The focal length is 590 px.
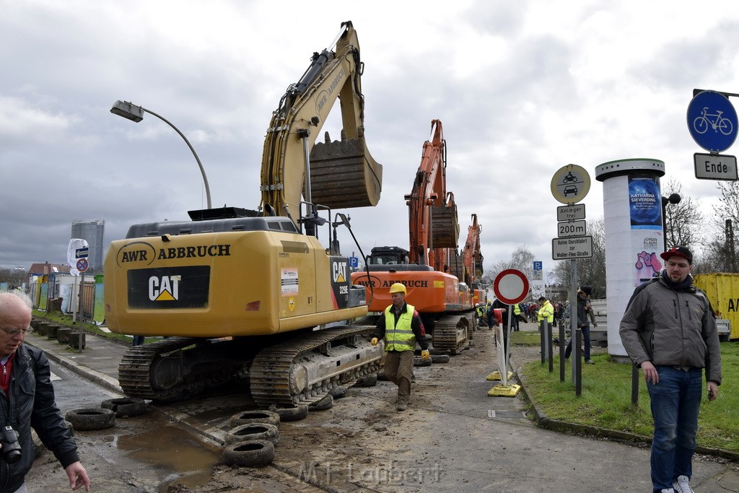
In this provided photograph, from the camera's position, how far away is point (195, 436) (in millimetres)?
7105

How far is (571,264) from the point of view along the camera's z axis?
9648mm

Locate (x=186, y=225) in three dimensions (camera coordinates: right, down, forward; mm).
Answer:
(-2545, -291, 8250)

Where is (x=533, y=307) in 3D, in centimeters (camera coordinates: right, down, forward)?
(1194, 441, 4312)

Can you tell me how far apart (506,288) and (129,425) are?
20.3 feet

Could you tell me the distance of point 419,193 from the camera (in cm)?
1716

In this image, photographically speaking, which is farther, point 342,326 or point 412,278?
point 412,278

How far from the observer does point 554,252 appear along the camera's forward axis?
370 inches

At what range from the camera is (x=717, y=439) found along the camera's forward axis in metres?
5.95

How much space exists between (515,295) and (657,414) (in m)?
5.54

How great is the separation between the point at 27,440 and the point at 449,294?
45.3ft

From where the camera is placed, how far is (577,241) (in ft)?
30.1

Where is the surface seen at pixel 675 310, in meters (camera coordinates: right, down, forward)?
(2.41, 0.51, 4.67)

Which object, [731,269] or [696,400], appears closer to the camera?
[696,400]

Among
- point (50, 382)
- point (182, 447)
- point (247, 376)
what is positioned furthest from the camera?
point (247, 376)

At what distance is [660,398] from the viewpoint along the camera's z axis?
459cm

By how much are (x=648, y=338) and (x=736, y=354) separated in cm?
1057

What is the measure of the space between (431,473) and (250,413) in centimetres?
272

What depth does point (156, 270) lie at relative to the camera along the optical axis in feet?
25.7

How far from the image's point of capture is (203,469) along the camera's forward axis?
18.7 ft

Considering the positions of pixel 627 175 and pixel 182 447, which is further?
pixel 627 175

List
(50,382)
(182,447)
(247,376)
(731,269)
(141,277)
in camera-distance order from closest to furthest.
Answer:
(50,382), (182,447), (141,277), (247,376), (731,269)

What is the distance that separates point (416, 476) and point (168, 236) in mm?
4488
